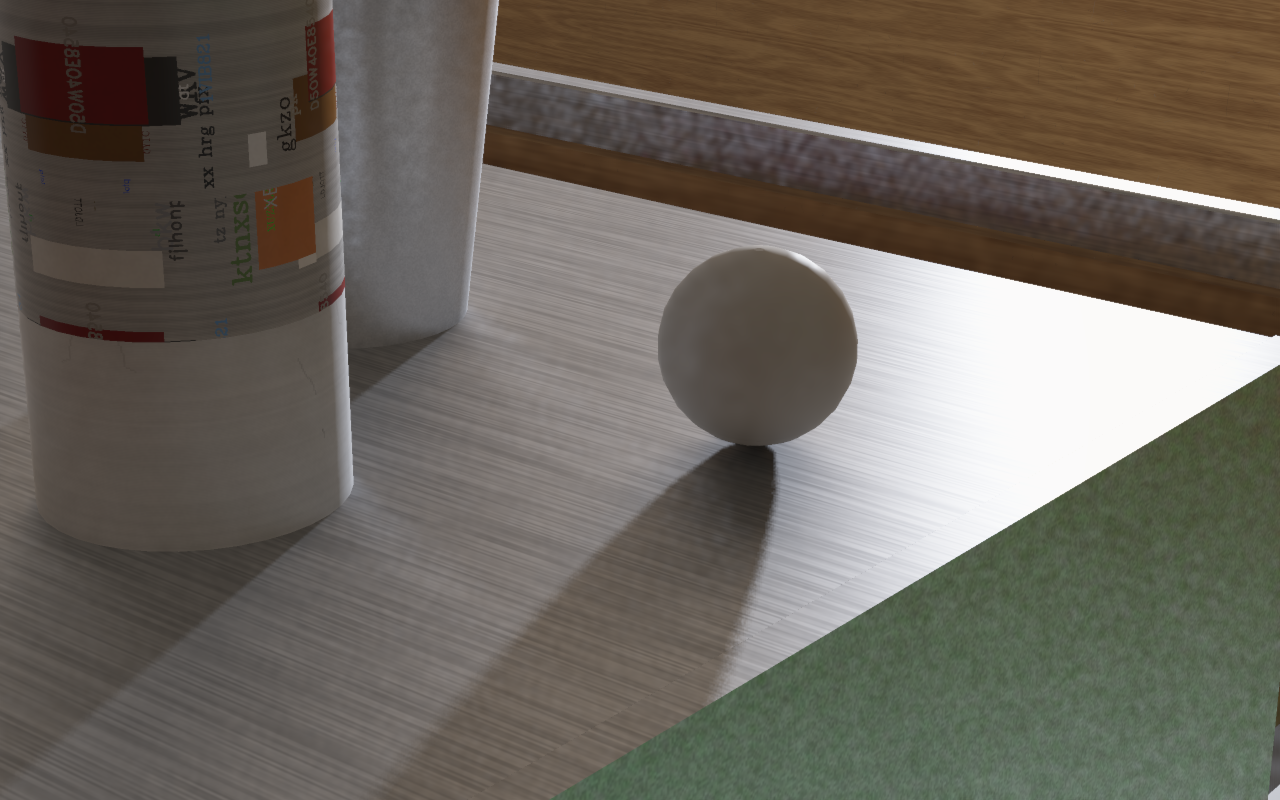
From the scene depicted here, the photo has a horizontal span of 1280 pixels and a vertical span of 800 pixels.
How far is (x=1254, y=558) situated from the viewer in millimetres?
548

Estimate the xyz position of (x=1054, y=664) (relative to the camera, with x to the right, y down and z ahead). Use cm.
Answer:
(8.1, 5.2, 48.0)

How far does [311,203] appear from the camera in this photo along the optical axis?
0.44 meters

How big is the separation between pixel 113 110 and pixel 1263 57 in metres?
3.29

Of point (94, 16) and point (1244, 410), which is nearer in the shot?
point (94, 16)

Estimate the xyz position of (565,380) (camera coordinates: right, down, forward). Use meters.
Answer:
(-0.016, -0.004, 0.526)

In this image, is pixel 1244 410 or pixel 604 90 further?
pixel 604 90

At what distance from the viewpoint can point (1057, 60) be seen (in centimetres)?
375.8

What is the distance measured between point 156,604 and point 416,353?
13.4 centimetres

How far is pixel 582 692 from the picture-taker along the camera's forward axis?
390 millimetres

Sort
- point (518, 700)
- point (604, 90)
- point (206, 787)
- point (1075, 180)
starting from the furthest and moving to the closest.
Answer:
point (604, 90) → point (1075, 180) → point (518, 700) → point (206, 787)

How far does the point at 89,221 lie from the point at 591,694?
0.12 m

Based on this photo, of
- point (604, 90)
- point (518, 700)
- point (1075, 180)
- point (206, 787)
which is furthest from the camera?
point (604, 90)

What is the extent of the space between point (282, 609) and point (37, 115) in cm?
9.5

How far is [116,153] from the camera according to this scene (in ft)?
1.36

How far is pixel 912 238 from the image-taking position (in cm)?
75.1

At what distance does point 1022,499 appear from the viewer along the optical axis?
463 mm

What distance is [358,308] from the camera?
0.54 metres

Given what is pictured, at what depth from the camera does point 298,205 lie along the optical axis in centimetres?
43.3

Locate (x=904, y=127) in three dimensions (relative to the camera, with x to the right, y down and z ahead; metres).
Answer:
(0.431, -0.444, 3.987)

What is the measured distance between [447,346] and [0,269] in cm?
12.8

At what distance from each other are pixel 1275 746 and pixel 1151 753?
27.0 cm
